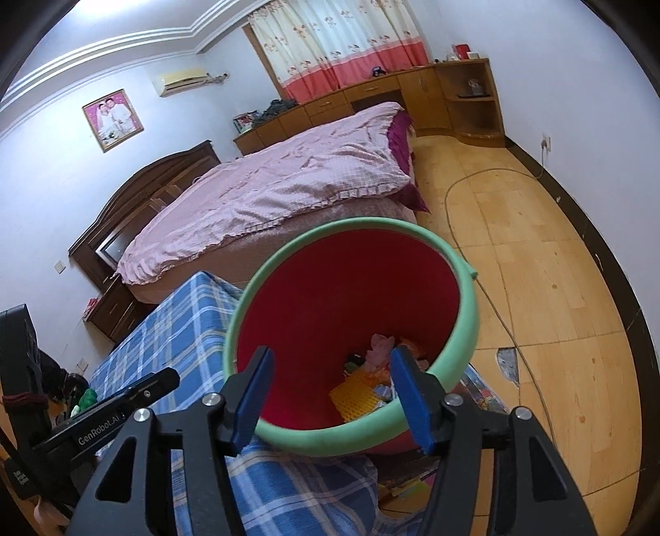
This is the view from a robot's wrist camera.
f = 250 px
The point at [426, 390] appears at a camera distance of 8 centimetres.
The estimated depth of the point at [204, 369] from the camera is 26 centimetres.
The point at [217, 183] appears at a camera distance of 186 centimetres.
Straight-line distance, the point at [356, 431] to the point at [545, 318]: 85 centimetres.
